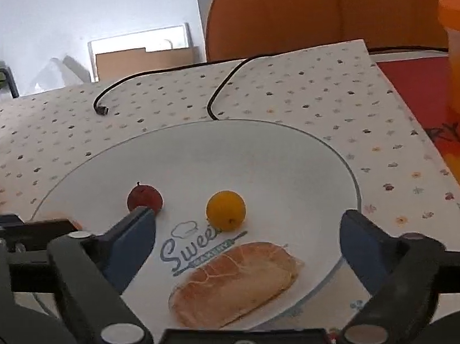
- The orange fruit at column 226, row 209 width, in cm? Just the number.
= 2.5
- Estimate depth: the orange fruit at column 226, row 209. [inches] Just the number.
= 10.2
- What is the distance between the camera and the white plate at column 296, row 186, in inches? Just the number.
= 10.9
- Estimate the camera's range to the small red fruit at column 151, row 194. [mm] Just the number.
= 285
